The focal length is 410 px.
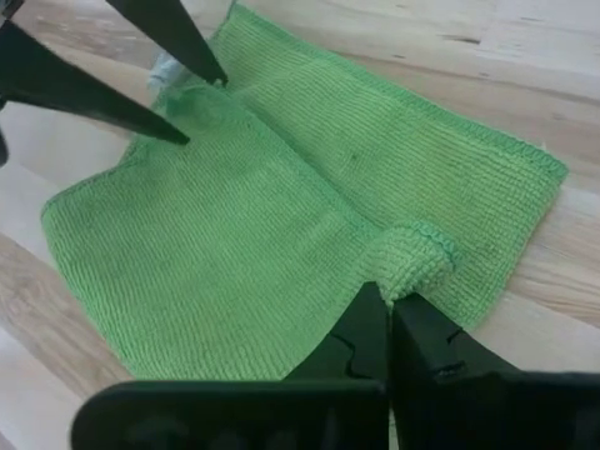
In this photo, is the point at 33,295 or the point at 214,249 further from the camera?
the point at 33,295

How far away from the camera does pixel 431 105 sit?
0.535ft

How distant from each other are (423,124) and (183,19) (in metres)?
0.114

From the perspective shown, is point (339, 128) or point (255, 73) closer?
point (339, 128)

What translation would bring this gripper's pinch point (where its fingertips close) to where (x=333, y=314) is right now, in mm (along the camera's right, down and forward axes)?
(-8, 15, 47)

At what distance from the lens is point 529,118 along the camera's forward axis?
0.149 m

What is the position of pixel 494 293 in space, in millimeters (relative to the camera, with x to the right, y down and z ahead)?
(69, 24, 138)

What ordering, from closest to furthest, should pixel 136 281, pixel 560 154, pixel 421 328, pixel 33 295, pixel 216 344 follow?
pixel 421 328
pixel 560 154
pixel 216 344
pixel 136 281
pixel 33 295

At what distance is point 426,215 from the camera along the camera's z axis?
0.154m

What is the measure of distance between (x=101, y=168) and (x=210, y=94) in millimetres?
92

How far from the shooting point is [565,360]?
0.414 ft

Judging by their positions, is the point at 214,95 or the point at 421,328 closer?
the point at 421,328

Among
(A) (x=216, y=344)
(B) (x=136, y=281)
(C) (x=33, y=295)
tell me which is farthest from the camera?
(C) (x=33, y=295)

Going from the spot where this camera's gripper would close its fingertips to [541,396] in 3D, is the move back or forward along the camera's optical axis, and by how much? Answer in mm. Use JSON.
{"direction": "back", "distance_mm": 75}

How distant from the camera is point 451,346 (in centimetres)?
6.7

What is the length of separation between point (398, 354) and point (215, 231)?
0.126 meters

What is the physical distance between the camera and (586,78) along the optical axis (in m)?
0.142

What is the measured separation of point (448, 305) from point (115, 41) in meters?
0.265

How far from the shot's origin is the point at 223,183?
19.3 cm

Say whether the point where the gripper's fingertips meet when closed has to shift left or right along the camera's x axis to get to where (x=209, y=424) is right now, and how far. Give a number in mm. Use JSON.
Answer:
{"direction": "left", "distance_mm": 29}

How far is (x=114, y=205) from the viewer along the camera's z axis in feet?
0.684

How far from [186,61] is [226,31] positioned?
1.49 inches

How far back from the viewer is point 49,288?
0.248 m

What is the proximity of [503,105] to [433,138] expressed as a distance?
30 millimetres

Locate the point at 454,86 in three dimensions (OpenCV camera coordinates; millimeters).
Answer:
(65, -58, 165)

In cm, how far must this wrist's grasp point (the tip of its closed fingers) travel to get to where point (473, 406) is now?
6.2

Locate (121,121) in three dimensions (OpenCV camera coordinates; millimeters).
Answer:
(-74, -43, 176)
